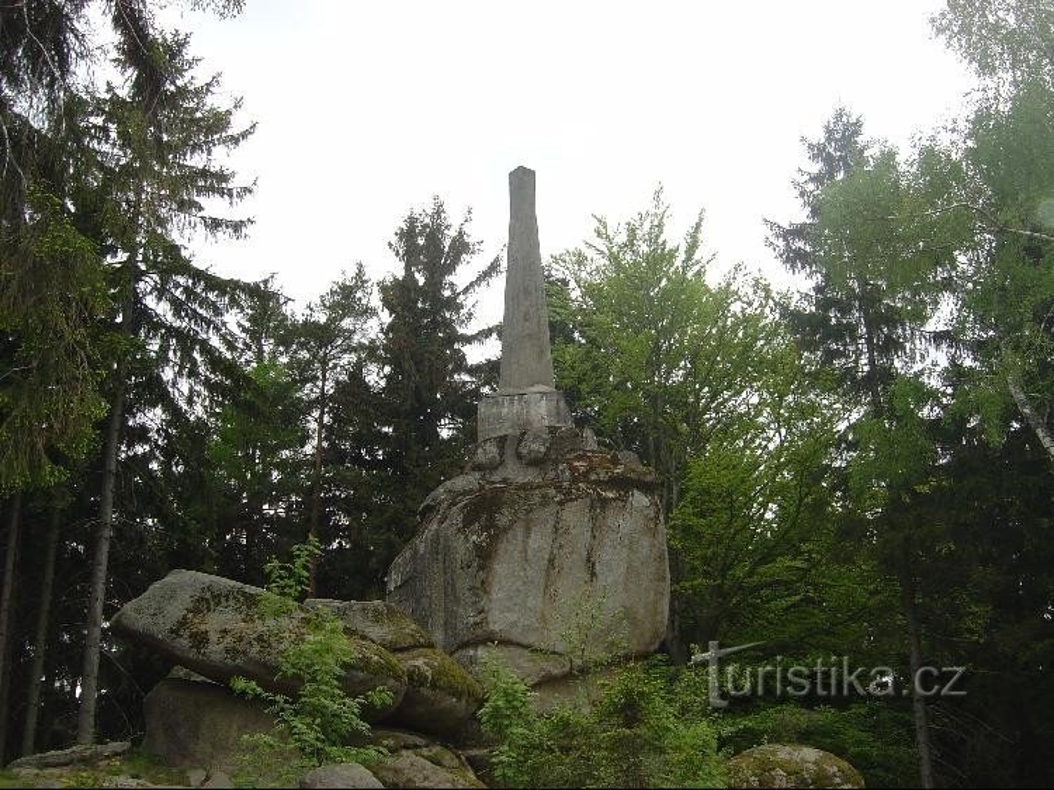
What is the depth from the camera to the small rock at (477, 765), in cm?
871.1
